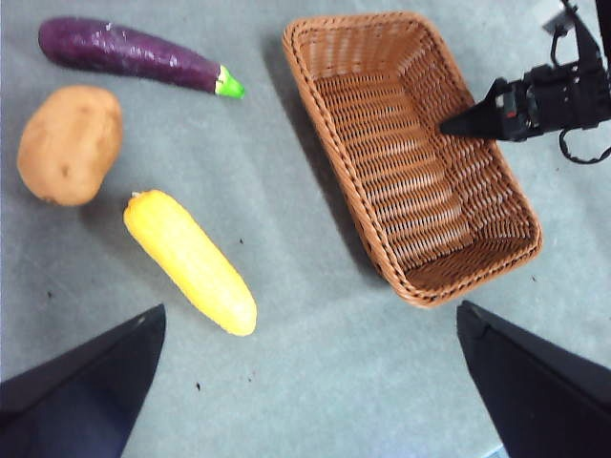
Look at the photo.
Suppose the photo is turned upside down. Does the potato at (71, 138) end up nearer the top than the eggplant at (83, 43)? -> yes
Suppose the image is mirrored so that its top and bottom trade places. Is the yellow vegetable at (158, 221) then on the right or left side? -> left
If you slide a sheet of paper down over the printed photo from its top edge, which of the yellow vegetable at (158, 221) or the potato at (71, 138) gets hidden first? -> the potato
